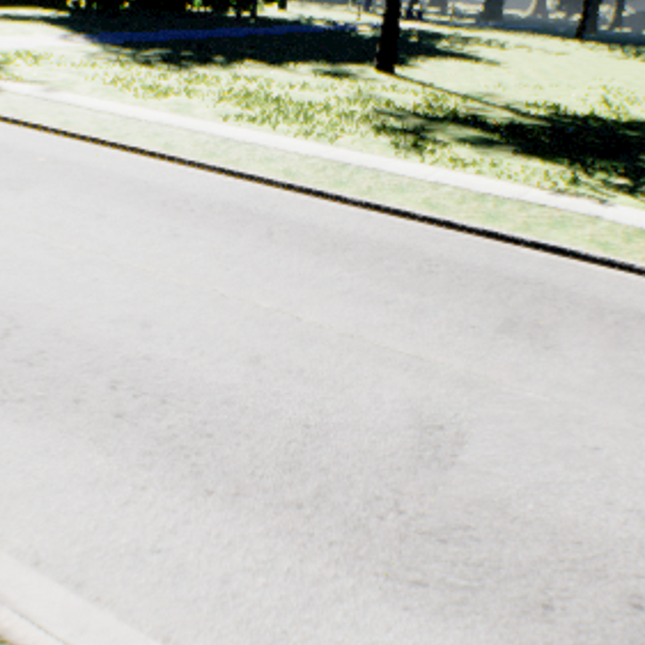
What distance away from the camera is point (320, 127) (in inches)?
695

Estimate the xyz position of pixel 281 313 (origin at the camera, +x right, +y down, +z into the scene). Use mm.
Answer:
(-458, -119, 7938)

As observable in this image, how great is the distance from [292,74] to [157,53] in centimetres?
592

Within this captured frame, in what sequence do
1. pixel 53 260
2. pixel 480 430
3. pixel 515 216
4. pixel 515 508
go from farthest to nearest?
pixel 515 216, pixel 53 260, pixel 480 430, pixel 515 508

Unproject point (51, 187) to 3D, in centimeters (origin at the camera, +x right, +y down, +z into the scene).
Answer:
(-422, -213, 1115)

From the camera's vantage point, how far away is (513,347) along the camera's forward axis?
25.6ft

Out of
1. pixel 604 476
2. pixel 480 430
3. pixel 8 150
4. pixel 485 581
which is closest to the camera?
pixel 485 581

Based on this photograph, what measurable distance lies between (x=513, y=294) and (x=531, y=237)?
7.22 ft

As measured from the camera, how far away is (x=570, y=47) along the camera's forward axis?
5678 cm

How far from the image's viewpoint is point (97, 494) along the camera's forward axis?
16.5 ft

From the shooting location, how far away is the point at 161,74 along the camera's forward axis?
902 inches

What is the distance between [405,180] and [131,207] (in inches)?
204

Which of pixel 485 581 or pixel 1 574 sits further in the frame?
pixel 485 581

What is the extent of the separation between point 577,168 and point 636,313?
26.6 feet

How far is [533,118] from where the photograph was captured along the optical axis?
875 inches

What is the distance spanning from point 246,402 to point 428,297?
10.8 ft

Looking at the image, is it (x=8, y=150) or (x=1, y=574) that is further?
(x=8, y=150)

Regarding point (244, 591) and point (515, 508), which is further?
point (515, 508)

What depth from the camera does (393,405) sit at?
256 inches

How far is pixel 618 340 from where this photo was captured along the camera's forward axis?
8.24 m

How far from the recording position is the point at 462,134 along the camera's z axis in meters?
18.7

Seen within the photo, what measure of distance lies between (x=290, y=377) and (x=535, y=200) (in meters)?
7.90

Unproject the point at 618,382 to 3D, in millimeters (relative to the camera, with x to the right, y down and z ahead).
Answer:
(2874, 559, 7347)
